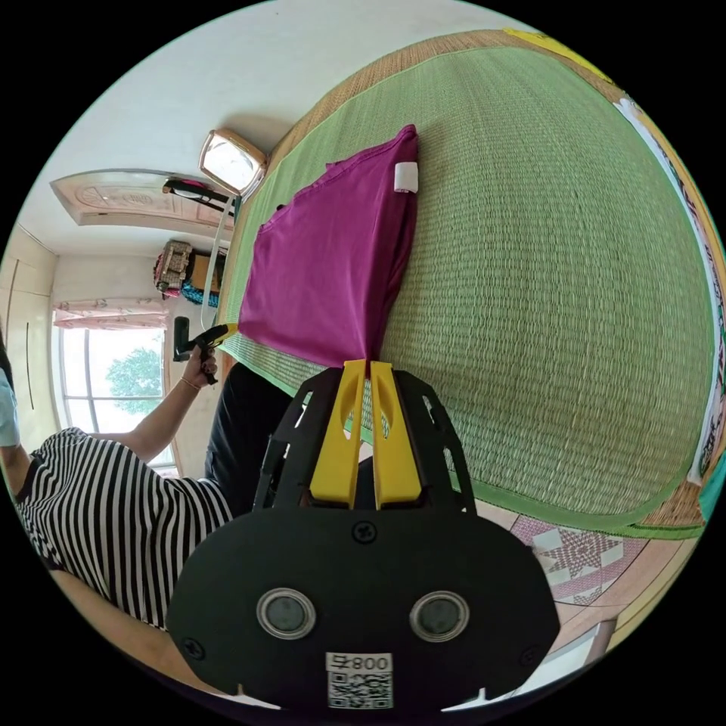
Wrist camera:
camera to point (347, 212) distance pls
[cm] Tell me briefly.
Along the camera's viewing axis, point (347, 212) is 20.9 cm out.

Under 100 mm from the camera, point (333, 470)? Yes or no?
Yes.

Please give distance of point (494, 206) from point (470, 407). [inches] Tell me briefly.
The distance separating point (494, 206) and point (470, 407) is roughly 5.8 in.

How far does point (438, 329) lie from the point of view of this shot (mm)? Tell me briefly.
Point (438, 329) lies at roughly 147 mm from the camera.

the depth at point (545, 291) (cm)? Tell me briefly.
Point (545, 291) is at a depth of 9.5 cm.

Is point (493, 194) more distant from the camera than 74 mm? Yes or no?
Yes.

